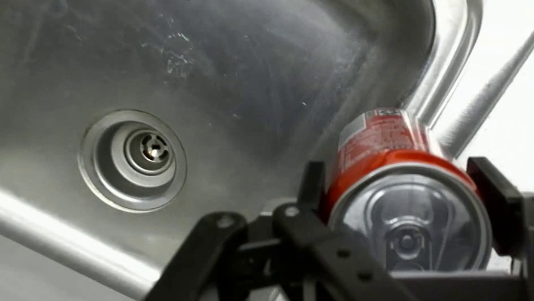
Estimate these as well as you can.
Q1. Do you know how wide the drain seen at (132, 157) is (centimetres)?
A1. 11.2 centimetres.

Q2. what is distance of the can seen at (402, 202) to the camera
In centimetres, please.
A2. 14.1 centimetres.

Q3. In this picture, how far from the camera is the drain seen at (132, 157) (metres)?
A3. 0.464 metres.

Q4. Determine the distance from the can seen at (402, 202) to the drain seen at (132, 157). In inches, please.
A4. 15.9 inches.

